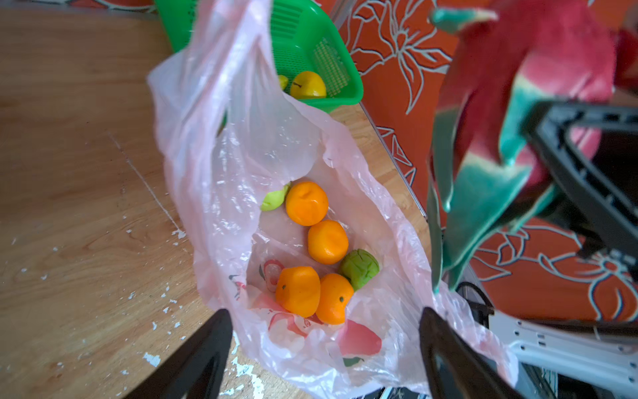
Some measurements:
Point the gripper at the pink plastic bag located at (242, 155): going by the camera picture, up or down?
up

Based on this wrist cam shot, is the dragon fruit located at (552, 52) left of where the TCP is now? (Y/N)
N

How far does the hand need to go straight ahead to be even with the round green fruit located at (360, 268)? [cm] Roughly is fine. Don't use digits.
twenty-four centimetres

